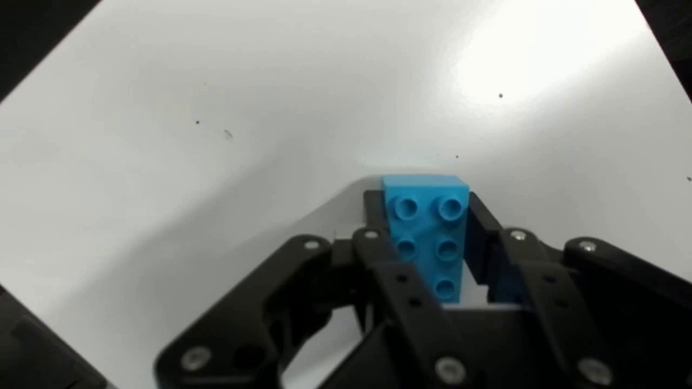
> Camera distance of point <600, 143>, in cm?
17.9
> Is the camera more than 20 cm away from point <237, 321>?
No.
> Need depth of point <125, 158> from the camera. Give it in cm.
18.5
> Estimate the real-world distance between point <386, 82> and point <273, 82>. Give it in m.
0.050
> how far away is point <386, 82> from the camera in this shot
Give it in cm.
17.6
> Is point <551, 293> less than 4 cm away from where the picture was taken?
No.
